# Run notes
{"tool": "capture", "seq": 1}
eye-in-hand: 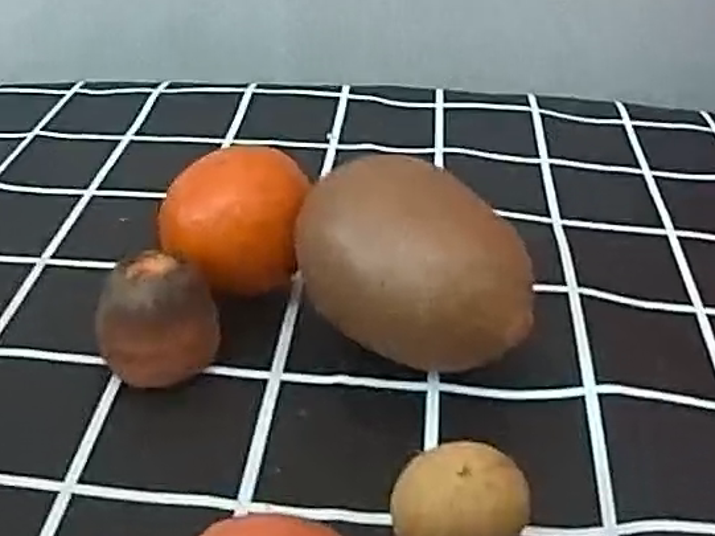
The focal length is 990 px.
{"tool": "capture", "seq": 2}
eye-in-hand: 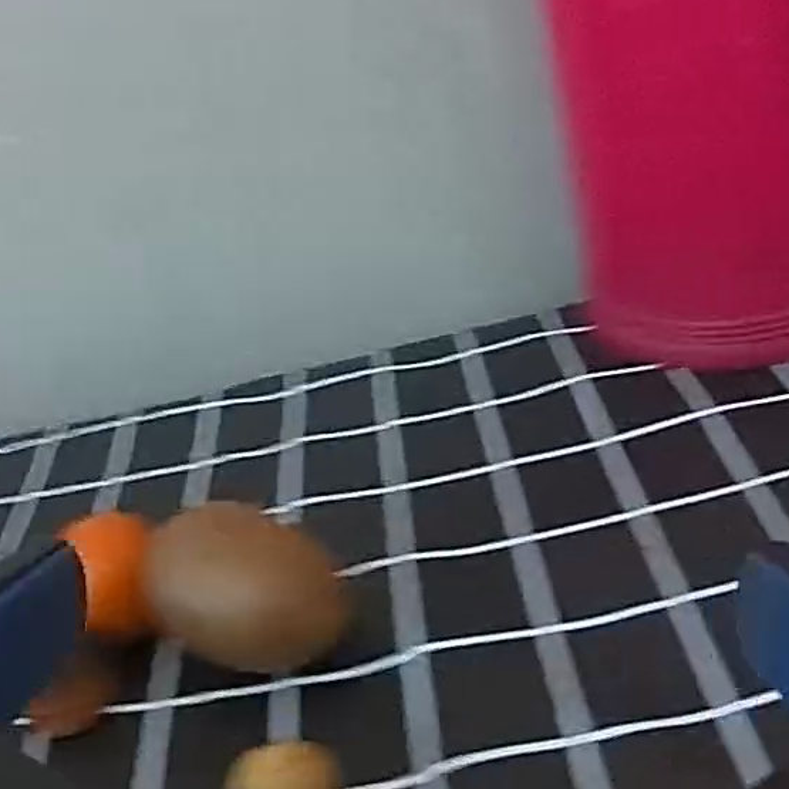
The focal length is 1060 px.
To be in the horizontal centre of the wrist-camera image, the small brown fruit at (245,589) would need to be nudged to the right.
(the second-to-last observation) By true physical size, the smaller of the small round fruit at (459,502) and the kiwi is the small round fruit.
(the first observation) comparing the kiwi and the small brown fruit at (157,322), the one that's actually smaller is the small brown fruit.
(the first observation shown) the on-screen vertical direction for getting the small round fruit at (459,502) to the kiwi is up
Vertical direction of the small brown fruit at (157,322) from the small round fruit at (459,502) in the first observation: up
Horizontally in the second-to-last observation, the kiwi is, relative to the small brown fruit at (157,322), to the right.
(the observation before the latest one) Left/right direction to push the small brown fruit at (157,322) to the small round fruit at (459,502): right.
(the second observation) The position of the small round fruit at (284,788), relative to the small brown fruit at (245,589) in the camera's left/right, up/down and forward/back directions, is 0.016 m right, 0.034 m down and 0.055 m back.
